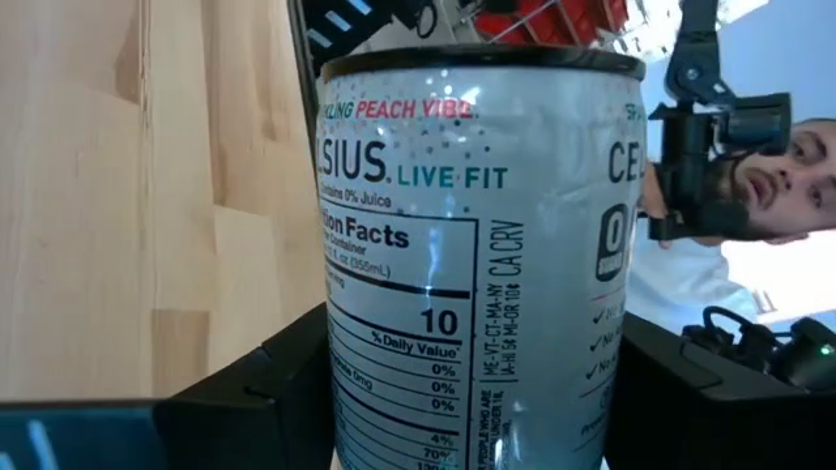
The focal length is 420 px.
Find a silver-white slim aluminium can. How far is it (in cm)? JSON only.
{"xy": [480, 139], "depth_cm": 5.6}
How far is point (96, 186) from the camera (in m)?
0.218
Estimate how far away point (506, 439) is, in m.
0.066
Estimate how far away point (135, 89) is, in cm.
25.7
